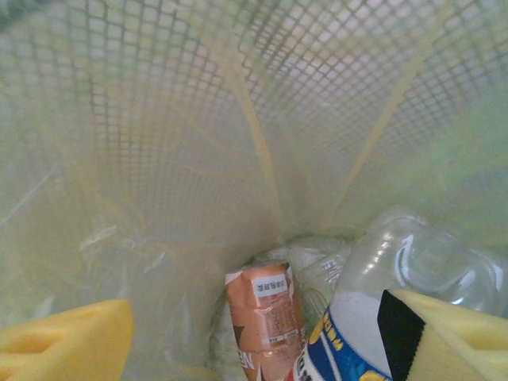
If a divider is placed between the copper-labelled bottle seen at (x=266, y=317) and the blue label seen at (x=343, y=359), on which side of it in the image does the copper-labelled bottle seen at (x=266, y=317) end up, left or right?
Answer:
Left
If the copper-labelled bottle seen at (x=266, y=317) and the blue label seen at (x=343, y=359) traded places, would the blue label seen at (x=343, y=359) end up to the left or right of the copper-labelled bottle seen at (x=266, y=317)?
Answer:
Left
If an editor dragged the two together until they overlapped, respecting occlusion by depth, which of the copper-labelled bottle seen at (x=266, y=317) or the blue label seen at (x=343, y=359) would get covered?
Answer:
The copper-labelled bottle
